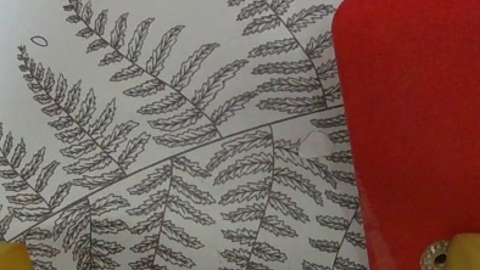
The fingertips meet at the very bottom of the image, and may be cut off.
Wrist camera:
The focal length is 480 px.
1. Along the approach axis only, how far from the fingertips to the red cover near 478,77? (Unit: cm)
1.4
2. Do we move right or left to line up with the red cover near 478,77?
right
